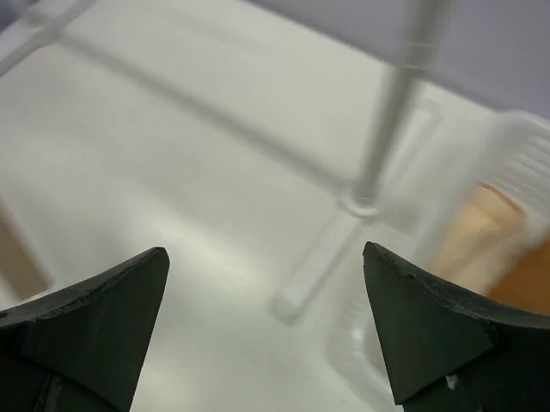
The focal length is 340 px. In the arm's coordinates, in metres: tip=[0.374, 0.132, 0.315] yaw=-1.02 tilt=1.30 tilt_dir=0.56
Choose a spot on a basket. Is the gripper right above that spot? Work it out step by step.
Basket: at (523, 167)
Going straight down, the gripper lands at: (284, 322)
Error right in the image ≈ 0.303 m
Error up in the image ≈ 0.171 m
Image right, in the arm's axes = (cos(yaw), sin(yaw)) = (cos(-1.02), sin(-1.02)) = (0.523, -0.852)
Image up, in the arm's axes = (-sin(yaw), cos(yaw)) = (0.852, 0.523)
Move = error right × image right + error up × image up = 0.303 × (0.523, -0.852) + 0.171 × (0.852, 0.523) = (0.304, -0.169) m
New position = tip + move = (0.374, 0.132) + (0.304, -0.169) = (0.678, -0.037) m
Length of the move = √(0.304² + (-0.169)²) = 0.348 m
Lined up (within 0.02 m)? 0.348 ≥ 0.02, so no
